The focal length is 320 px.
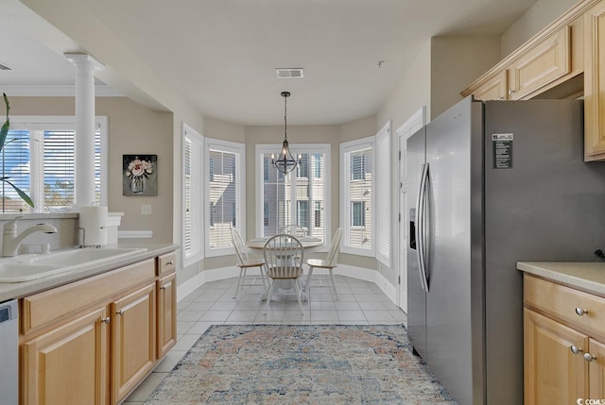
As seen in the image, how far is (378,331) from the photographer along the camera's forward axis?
3039mm

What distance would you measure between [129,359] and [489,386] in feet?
6.65

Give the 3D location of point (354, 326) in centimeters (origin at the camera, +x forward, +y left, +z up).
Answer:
(319, -52, -125)

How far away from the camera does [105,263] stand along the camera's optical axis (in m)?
1.66

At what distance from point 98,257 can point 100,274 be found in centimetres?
50

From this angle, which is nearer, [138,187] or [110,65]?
[110,65]

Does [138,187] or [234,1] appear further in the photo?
[138,187]

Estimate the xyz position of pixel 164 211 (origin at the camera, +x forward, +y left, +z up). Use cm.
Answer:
(397, 173, -12)

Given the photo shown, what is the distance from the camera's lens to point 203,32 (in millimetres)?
2703

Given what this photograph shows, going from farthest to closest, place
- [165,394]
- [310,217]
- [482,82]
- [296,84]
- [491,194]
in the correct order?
[310,217] → [296,84] → [482,82] → [165,394] → [491,194]

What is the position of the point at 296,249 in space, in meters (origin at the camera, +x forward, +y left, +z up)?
(3.67, 0.07, -0.55)

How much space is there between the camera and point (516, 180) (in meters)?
1.68

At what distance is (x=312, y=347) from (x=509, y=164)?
6.70ft

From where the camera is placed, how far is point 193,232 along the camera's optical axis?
15.8 feet

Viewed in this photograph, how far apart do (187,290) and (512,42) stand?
4621 mm

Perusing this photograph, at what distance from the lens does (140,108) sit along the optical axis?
3.97m

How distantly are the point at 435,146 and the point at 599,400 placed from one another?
147 cm

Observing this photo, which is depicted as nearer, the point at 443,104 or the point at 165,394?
the point at 165,394

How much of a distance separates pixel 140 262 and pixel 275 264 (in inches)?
80.3

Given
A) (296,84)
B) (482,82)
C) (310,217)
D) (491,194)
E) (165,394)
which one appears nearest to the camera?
(491,194)

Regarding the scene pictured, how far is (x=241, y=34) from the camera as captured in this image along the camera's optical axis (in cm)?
274

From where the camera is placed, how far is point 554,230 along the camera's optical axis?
1.66m

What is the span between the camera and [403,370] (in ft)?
7.64
